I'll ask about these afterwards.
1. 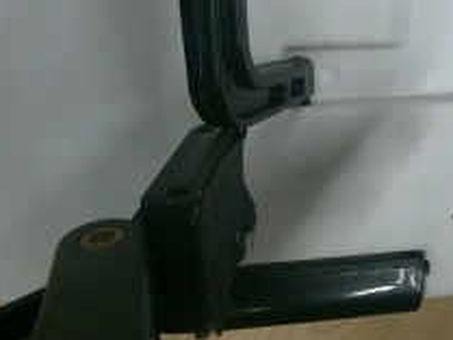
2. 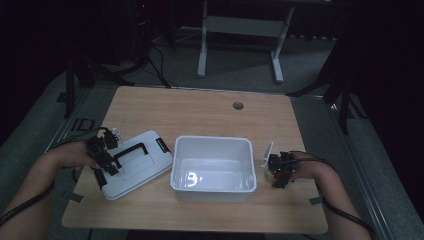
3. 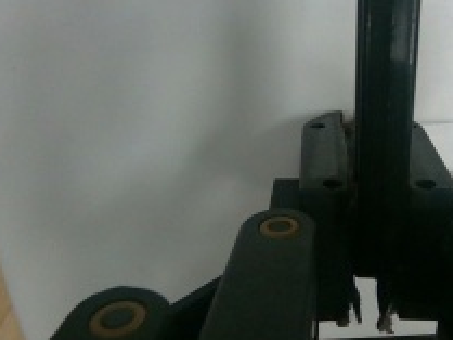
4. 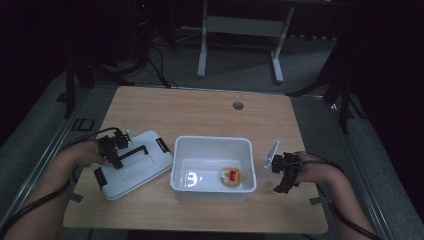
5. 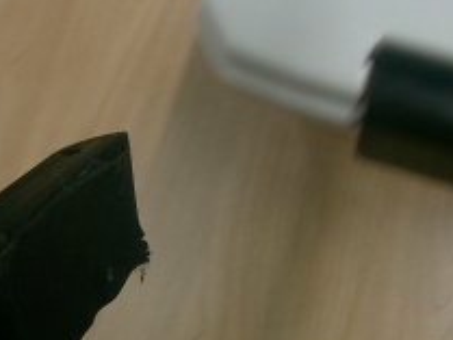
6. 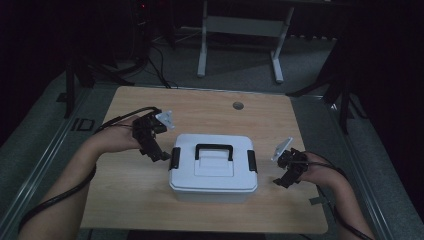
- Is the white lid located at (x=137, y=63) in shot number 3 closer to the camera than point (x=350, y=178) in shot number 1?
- Yes
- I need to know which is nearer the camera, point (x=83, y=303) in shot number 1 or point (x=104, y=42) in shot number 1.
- Point (x=83, y=303) in shot number 1
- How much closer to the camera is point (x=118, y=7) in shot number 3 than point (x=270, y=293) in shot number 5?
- 6.5 in
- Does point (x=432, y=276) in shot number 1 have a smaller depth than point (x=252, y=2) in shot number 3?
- No
